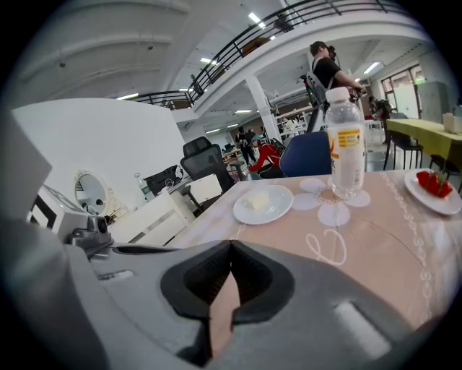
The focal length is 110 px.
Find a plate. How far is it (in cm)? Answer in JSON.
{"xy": [281, 196], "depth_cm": 25.5}
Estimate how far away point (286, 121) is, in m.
2.473
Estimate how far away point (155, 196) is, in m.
1.103
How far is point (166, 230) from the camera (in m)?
0.493
